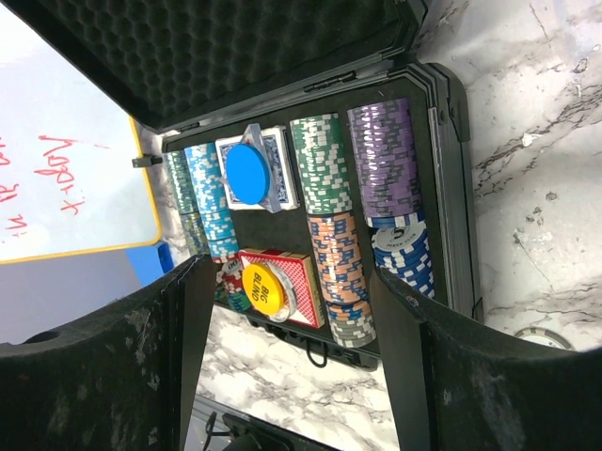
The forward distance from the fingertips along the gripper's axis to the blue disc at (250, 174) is 14 centimeters.
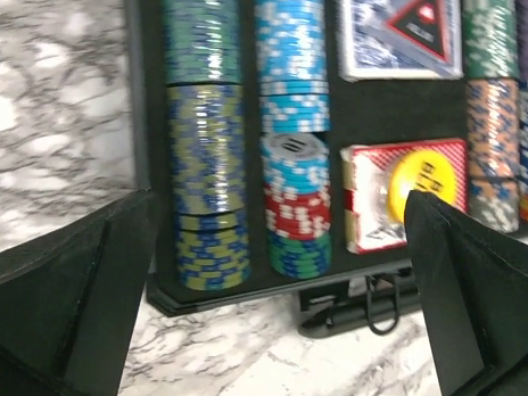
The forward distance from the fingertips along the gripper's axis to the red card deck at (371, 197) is 7 centimeters.
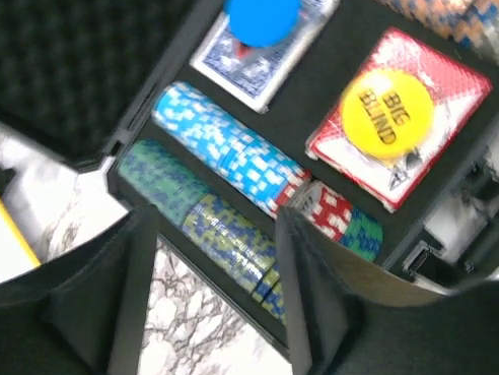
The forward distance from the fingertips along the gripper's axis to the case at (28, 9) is 20 centimeters.
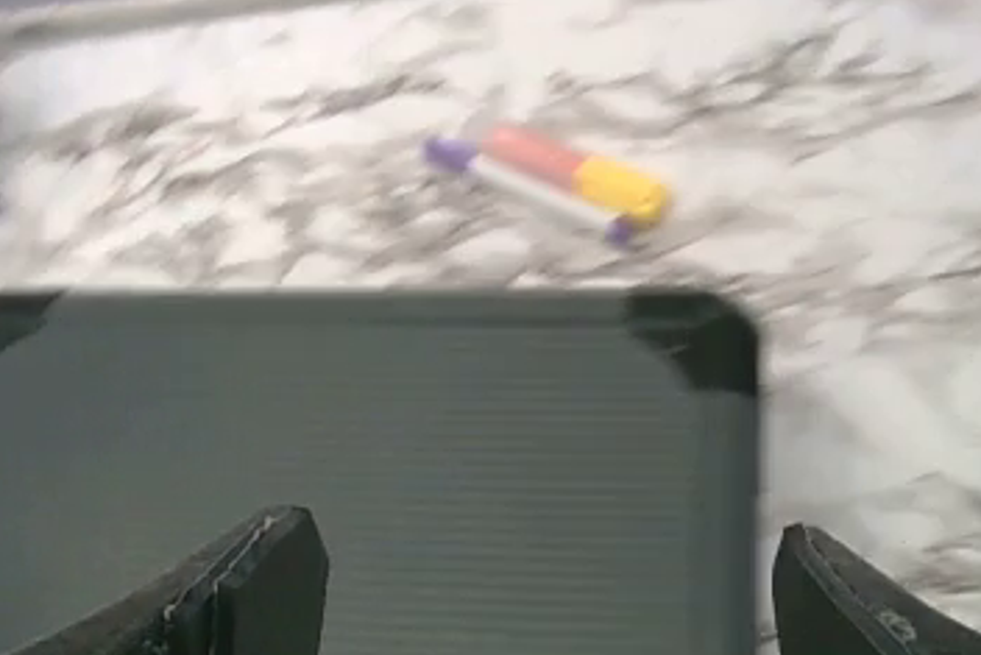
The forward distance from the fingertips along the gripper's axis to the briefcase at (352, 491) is 15 centimeters.
